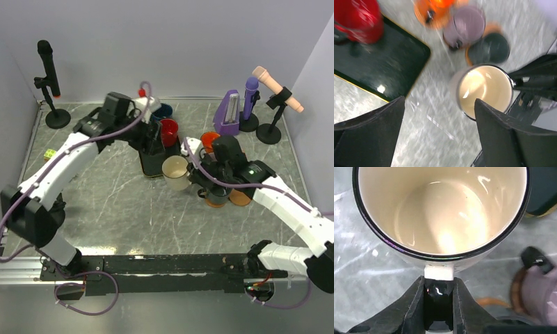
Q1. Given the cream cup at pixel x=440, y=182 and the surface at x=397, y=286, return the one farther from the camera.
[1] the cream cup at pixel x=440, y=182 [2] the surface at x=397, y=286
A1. 2

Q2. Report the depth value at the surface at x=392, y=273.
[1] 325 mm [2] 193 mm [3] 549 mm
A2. 1

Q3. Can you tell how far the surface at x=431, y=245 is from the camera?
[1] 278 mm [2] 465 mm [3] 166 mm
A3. 3

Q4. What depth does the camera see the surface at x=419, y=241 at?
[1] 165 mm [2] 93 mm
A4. 1

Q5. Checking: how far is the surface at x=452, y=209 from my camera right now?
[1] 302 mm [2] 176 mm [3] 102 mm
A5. 2

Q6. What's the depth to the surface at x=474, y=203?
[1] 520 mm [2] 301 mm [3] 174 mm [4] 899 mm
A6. 3

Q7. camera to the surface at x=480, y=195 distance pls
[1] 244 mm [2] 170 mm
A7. 2

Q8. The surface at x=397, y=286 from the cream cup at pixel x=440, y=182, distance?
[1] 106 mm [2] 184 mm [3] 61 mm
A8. 2

